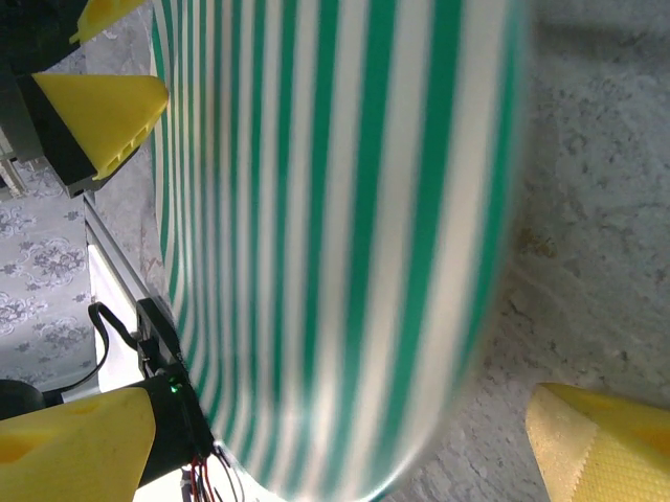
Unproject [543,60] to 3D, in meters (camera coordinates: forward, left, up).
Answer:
(0.084, -0.043, 0.040)

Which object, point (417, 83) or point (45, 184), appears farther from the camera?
point (45, 184)

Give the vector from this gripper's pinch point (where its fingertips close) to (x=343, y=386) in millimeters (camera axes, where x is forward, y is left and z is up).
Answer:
(52, -2, -13)

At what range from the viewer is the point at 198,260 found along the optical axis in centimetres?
22.5

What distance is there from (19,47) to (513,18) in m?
0.119

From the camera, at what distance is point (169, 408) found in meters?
0.252

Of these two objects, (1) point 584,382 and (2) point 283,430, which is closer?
(1) point 584,382

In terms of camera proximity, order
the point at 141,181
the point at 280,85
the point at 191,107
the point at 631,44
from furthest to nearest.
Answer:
1. the point at 141,181
2. the point at 191,107
3. the point at 280,85
4. the point at 631,44

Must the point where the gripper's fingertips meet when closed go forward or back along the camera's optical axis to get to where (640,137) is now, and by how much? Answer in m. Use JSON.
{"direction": "back", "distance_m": 0.019}

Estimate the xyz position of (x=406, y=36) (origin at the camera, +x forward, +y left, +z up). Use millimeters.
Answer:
(103, -18, 55)

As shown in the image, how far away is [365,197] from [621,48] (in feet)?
0.225

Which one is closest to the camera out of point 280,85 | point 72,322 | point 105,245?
point 280,85

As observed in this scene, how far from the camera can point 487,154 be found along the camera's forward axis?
3.67 inches

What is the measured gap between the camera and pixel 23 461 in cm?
6.1

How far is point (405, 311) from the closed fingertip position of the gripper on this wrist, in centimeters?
3.7

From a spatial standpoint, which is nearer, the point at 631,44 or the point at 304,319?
the point at 631,44

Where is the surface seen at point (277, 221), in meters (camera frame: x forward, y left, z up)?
(0.161, 0.023, 0.012)

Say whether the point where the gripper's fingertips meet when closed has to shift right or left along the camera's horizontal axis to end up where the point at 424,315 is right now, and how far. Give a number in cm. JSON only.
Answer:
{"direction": "right", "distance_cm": 2.3}

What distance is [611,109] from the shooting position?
3.03 inches

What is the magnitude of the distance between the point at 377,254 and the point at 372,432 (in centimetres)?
6.2

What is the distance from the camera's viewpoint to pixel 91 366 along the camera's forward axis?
57.8cm

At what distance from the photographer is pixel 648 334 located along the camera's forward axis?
0.256 feet

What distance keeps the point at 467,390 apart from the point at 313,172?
0.083 metres

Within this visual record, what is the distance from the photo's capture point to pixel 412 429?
0.124 meters

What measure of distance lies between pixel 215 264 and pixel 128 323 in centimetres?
24.5

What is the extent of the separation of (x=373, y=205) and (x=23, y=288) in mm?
515

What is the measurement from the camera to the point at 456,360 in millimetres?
109
